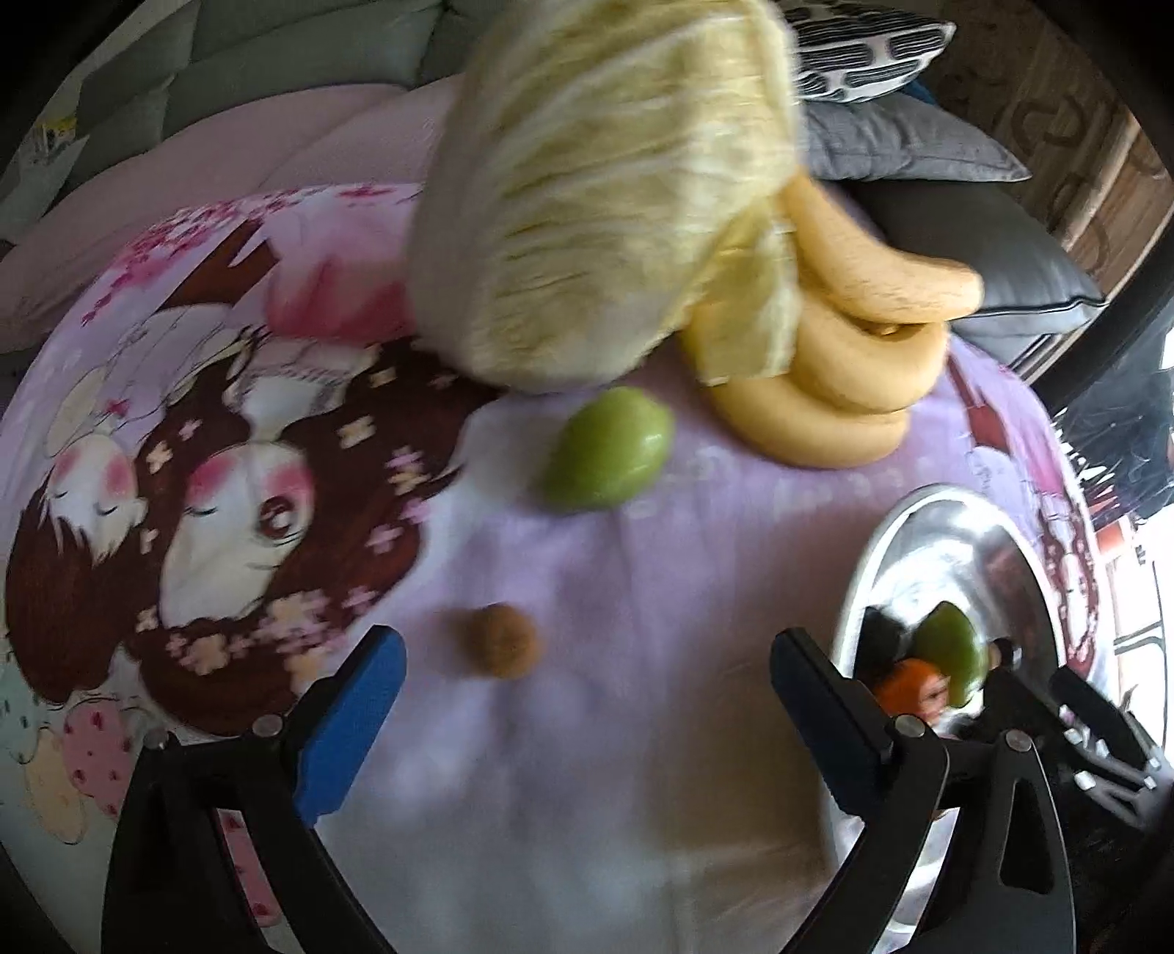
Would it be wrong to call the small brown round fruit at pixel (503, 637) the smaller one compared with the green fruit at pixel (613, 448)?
no
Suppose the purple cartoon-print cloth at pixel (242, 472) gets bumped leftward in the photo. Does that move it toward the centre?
no
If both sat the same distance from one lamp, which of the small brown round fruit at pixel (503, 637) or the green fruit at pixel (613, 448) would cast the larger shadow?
the green fruit
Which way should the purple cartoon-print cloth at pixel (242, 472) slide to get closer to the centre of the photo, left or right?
right
